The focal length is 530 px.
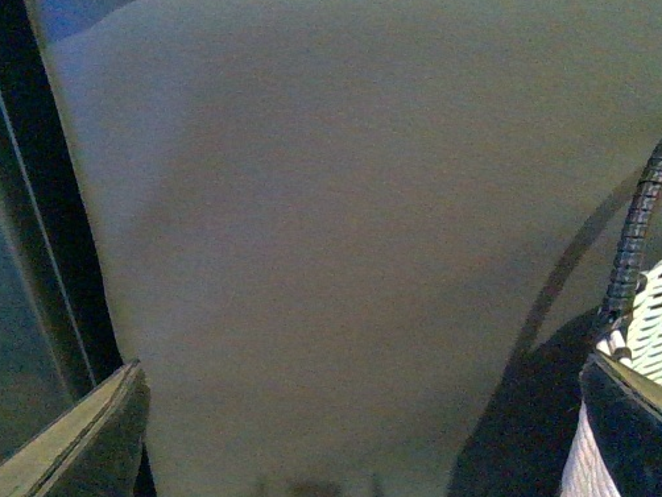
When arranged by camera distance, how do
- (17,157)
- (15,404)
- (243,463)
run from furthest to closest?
(243,463) → (15,404) → (17,157)

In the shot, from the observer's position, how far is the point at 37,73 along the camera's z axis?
0.279 meters

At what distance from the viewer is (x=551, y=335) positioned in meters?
0.358

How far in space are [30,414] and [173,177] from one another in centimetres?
20.2

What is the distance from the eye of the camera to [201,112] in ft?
0.907

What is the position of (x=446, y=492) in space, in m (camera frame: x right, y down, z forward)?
(0.095, 0.201, 0.434)

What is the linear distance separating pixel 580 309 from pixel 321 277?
172 mm

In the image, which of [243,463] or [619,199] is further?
[243,463]

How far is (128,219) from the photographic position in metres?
0.307

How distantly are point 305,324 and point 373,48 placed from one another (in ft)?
0.581

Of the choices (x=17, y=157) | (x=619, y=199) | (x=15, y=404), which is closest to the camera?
(x=17, y=157)

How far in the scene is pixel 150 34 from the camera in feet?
0.842

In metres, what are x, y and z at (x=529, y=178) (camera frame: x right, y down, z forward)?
(0.112, -0.040, 0.302)

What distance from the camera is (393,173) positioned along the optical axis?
0.976 ft

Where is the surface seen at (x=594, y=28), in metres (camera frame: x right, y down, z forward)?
(0.131, -0.110, 0.266)

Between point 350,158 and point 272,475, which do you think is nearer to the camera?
point 350,158

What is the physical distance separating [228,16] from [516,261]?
0.218 m

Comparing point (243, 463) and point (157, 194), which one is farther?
point (243, 463)

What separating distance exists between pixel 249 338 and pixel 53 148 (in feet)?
0.554

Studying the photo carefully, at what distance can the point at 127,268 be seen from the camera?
0.325 metres

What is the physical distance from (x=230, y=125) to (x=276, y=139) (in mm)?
26

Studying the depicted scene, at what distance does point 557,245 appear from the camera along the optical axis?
0.325 meters

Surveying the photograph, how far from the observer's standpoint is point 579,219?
12.45 inches
